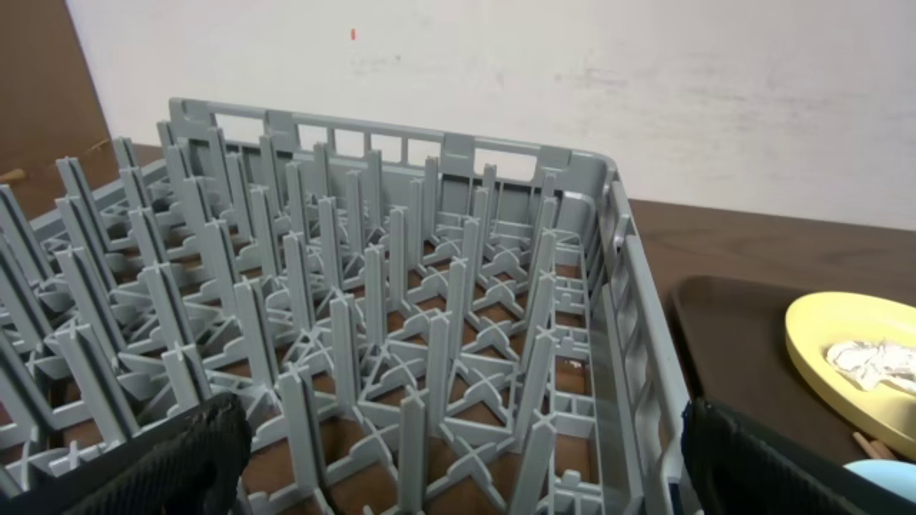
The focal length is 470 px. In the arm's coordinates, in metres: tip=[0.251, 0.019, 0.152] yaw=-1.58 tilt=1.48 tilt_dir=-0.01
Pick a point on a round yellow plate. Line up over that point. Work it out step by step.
Round yellow plate: pixel (827, 316)
Going straight down, the gripper lands: below the image
Offset right in the image ~ 0.329 m
Offset up in the image ~ 0.251 m
Image right, in the arm's axes = (cos(yaw), sin(yaw)) = (cos(-1.58), sin(-1.58)) = (-0.009, -1.000)
Image up, in the arm's axes = (-sin(yaw), cos(yaw)) = (1.000, -0.009)
Move = offset right * image right + offset up * image up = 0.329 * (-0.009, -1.000) + 0.251 * (1.000, -0.009) = (0.248, -0.331) m
Target = tip + move = (0.251, 0.019) + (0.248, -0.331) = (0.499, -0.312) m
Length of the move = sqrt(0.248**2 + (-0.331)**2) = 0.414 m
Lined up before the move (within 0.02 m)? 0.414 >= 0.02, so no
